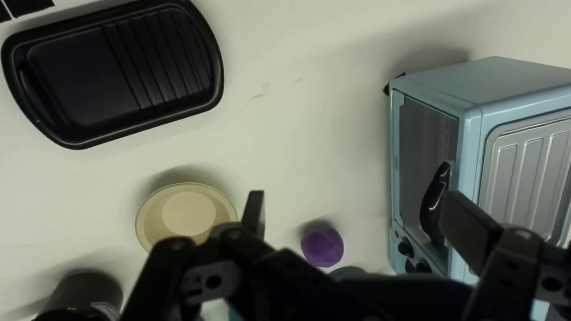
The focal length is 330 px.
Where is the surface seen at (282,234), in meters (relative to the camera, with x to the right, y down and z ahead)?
(-0.010, 0.136, 0.618)

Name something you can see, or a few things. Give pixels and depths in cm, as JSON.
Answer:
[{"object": "glossy black door handle", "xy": [431, 209], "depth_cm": 43.4}]

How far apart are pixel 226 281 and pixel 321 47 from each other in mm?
438

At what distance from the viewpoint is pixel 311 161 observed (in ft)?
1.860

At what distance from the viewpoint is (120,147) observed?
0.486 meters

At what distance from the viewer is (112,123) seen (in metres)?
0.461

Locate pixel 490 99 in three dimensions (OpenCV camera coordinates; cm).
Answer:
(23.6, -7.3, 38.0)

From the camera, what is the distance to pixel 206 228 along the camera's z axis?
57.5 cm

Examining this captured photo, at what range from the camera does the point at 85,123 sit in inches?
17.86

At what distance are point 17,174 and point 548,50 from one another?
2.896 feet

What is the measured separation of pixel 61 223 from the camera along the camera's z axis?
51.5cm

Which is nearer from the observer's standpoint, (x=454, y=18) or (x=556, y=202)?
(x=556, y=202)

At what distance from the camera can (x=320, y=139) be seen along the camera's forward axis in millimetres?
553

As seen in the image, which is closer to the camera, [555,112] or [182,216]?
[555,112]

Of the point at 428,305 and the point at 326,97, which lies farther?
the point at 326,97

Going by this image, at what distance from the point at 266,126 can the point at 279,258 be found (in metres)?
0.437

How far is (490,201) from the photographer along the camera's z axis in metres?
0.422

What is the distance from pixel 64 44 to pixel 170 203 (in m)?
0.266
